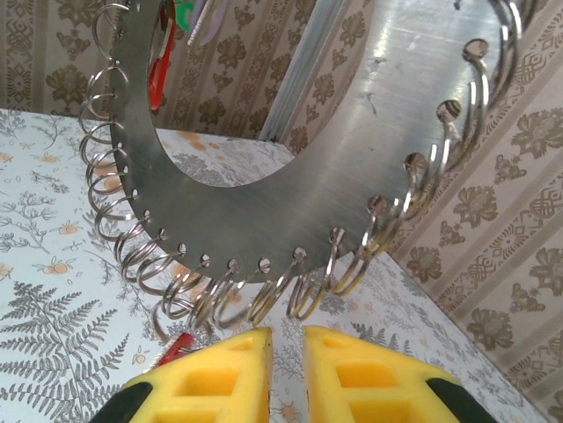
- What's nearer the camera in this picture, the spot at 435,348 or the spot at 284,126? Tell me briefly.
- The spot at 435,348, I think.
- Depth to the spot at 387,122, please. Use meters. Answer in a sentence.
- It's roughly 0.072m from the lens.
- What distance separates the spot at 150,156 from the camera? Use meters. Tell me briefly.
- Around 0.121m.
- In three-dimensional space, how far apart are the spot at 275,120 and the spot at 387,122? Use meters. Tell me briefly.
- About 0.839m.
